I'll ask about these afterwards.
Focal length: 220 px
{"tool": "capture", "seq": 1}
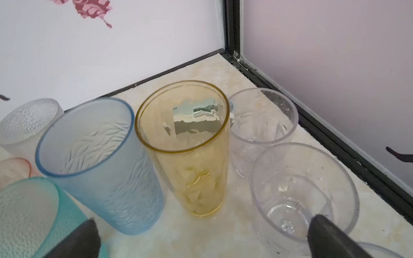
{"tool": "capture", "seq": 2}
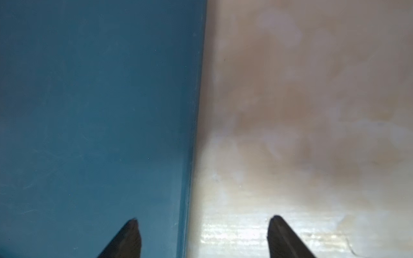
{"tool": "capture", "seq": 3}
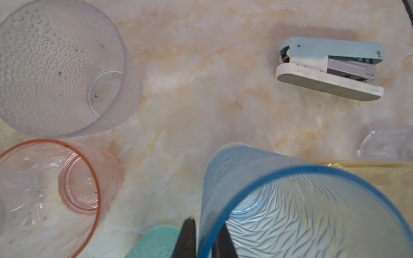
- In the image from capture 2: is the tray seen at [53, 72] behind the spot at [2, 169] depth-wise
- no
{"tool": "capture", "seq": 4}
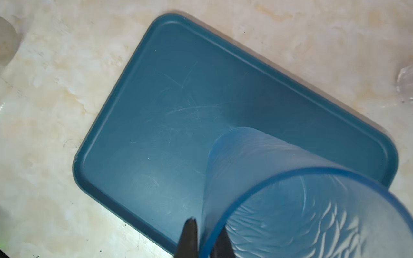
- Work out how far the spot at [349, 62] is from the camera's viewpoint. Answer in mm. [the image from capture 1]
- The distance between the camera and the spot at [349, 62] comes out to 306 mm.
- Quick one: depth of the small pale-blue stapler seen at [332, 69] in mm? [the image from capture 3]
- In camera coordinates, the small pale-blue stapler seen at [332, 69] has a depth of 209 mm.
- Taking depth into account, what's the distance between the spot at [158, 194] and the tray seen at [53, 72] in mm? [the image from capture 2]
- The segment joining the spot at [158, 194] and the tray seen at [53, 72] has a length of 121 mm.
